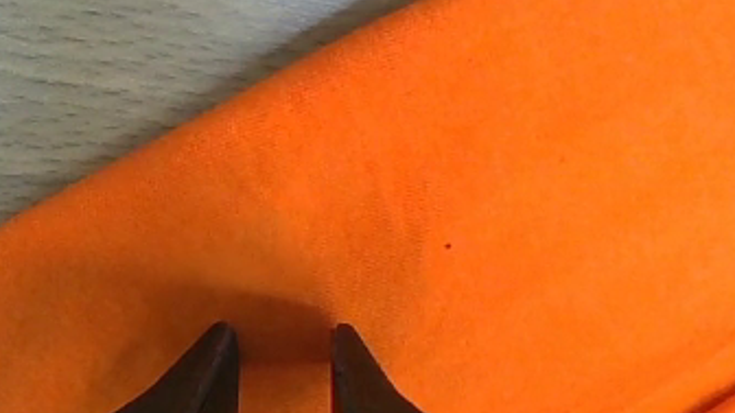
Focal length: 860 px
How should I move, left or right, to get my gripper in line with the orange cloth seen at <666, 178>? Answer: Right
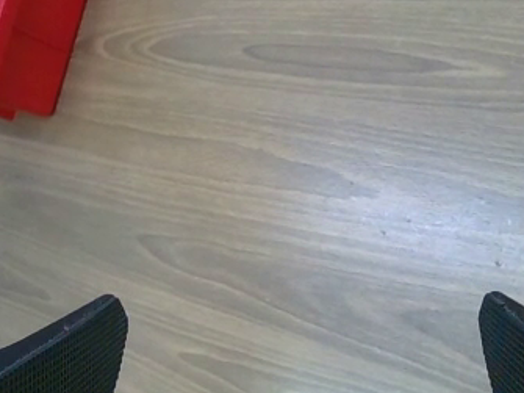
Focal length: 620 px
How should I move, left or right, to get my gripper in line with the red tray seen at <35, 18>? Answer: Left
